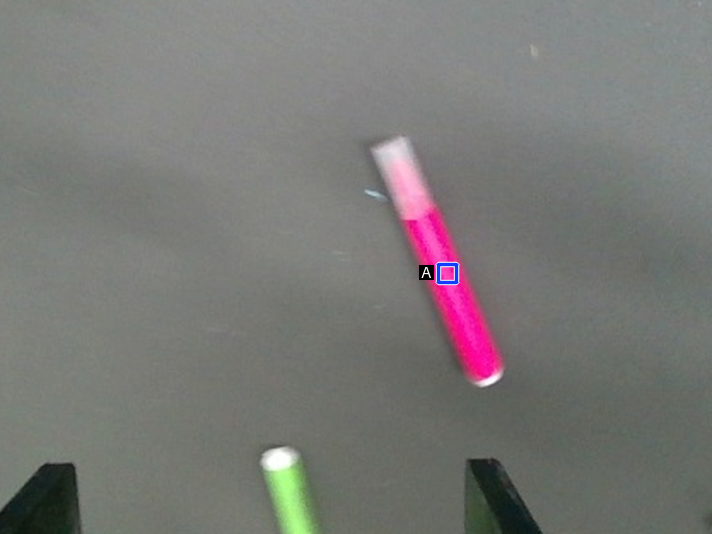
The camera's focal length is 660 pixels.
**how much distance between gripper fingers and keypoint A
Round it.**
0.18 m

